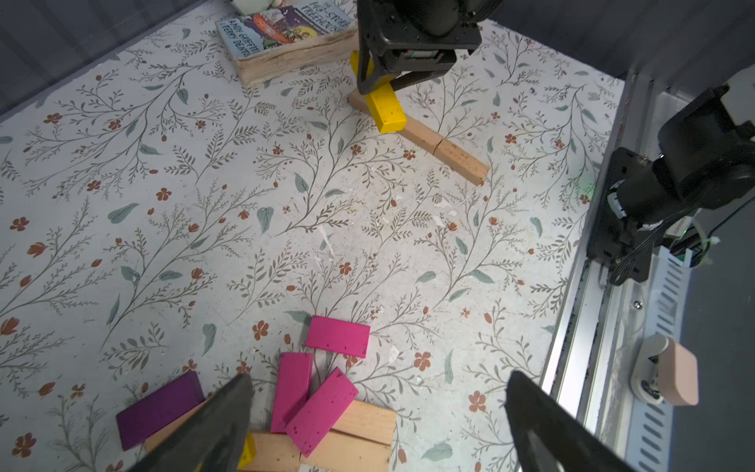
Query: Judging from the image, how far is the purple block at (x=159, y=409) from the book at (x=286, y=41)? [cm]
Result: ~45.0 centimeters
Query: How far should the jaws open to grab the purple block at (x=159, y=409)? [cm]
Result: ~2.9 centimeters
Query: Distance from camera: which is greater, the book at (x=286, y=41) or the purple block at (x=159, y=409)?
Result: the book
